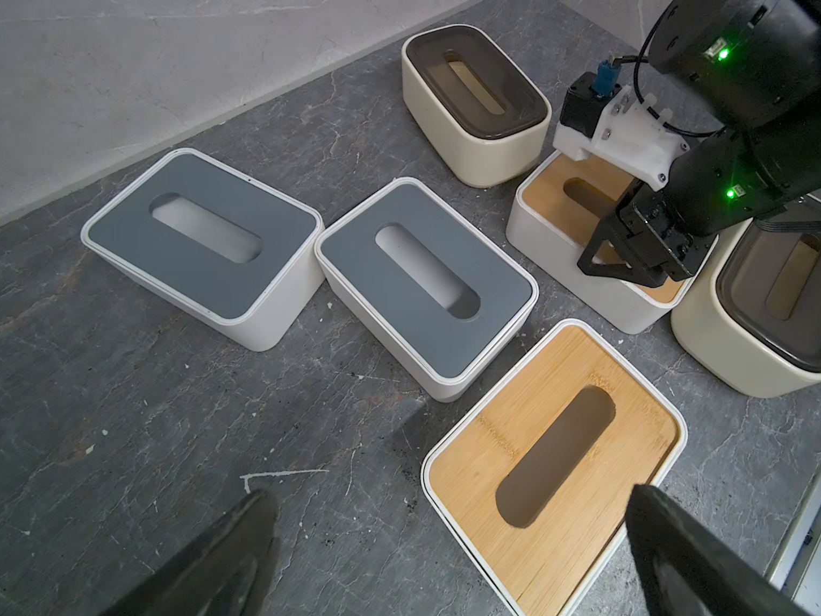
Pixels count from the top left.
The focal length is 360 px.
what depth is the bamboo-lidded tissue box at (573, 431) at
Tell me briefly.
Depth: 10.4 inches.
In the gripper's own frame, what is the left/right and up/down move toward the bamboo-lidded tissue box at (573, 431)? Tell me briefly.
Move 3.5 inches to the right and 4.2 inches down.
